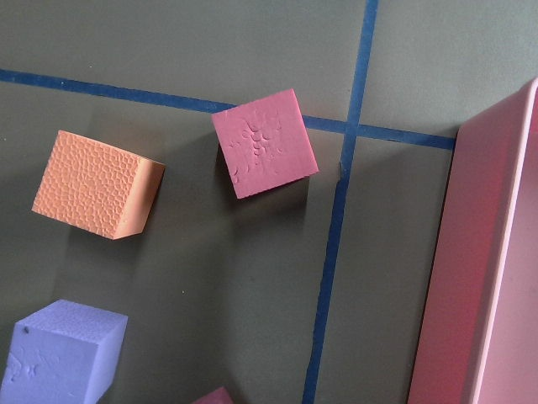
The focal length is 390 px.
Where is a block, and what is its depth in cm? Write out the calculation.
Pixel: (262, 135)
Endpoints: (252, 102), (278, 185)
Size in pixels = √((278 - 252)² + (185 - 102)²) = 87 px
Actual size ≈ 6.0 cm
Distance = focal length × actual size / size in pixels = 390 × 6.0 / 87 = 26.9 cm
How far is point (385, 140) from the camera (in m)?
0.326
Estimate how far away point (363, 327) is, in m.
0.328
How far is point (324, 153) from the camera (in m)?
0.326
